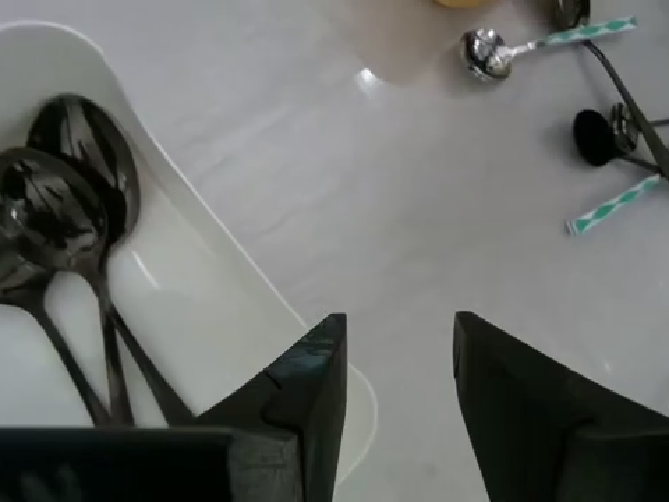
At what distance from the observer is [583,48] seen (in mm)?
337

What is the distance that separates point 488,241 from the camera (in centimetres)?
29.6

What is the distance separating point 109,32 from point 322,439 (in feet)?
0.801

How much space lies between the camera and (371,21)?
0.927ft

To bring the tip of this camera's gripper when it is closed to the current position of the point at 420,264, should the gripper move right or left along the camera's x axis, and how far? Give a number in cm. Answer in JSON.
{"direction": "right", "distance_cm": 3.9}

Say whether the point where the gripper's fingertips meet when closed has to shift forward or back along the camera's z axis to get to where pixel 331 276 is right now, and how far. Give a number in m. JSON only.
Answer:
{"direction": "forward", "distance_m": 0.152}

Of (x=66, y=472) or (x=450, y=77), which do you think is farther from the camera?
(x=450, y=77)

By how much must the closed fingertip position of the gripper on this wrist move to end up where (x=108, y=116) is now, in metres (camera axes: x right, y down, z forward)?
(-0.106, -0.075, 0.077)

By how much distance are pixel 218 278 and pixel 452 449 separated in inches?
6.92

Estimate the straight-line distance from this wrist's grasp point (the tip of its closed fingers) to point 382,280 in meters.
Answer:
0.162

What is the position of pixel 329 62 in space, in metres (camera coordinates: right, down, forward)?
(-0.003, -0.113, 0.272)

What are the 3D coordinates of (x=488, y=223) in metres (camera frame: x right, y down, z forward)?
(0.103, -0.018, 0.297)

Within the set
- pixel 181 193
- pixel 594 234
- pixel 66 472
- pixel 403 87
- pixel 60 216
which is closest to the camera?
pixel 66 472

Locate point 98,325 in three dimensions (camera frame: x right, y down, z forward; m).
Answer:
(-0.112, 0.035, 0.217)

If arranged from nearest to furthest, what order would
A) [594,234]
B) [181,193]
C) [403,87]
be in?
[181,193] → [403,87] → [594,234]

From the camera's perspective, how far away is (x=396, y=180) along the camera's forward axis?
27.9 cm

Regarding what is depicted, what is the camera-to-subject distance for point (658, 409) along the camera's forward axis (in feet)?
1.081

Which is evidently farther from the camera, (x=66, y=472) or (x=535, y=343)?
(x=535, y=343)

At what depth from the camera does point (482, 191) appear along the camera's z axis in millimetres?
298

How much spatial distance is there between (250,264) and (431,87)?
0.164m

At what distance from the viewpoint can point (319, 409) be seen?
6.8 centimetres

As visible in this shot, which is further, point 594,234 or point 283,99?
point 594,234

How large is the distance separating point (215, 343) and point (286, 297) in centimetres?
4.4

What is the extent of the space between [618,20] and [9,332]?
446mm

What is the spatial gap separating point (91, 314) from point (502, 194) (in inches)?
9.99

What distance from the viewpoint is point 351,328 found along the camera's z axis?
262 millimetres

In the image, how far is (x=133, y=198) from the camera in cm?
21.0
